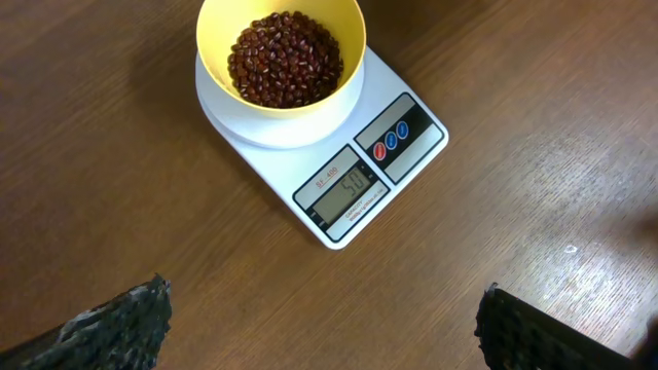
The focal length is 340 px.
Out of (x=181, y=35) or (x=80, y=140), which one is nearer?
(x=80, y=140)

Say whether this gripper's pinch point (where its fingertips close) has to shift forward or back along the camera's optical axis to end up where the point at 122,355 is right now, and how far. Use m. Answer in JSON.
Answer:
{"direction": "back", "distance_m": 0.019}

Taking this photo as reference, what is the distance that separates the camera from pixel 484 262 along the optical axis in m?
0.30

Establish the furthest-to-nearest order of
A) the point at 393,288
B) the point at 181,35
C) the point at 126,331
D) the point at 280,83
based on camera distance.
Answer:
the point at 181,35, the point at 393,288, the point at 280,83, the point at 126,331

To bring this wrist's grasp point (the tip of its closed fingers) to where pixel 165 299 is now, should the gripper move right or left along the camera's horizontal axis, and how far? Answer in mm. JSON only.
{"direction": "left", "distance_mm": 45}

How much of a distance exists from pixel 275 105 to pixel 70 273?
223mm

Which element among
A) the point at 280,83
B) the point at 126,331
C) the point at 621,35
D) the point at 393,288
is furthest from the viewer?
the point at 621,35

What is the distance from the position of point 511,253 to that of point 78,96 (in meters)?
0.42

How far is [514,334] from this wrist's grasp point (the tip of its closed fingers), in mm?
49

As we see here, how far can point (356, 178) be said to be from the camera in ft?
0.95

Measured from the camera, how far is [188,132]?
0.31 meters

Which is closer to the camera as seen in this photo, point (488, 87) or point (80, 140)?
point (80, 140)

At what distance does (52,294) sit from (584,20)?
1.892 ft

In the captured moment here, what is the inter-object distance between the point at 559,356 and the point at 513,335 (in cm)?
1.6

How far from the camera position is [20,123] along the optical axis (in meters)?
0.30

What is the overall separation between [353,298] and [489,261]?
0.426 feet

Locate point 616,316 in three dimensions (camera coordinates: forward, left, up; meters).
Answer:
(0.303, -0.263, -0.119)

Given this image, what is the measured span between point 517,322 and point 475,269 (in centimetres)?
24.0

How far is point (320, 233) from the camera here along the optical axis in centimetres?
28.0

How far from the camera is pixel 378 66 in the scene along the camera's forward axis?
303 mm

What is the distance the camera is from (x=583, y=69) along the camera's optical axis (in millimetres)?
344

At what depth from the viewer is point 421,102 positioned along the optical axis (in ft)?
1.00

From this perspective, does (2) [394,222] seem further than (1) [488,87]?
No

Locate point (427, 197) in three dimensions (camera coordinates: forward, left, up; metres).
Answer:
(0.309, -0.090, -0.011)

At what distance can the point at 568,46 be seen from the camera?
0.35m

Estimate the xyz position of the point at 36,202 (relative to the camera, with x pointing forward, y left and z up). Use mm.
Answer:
(287, 254, -15)

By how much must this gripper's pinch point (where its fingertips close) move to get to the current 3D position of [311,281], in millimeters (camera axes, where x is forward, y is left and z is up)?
(195, 15, -49)
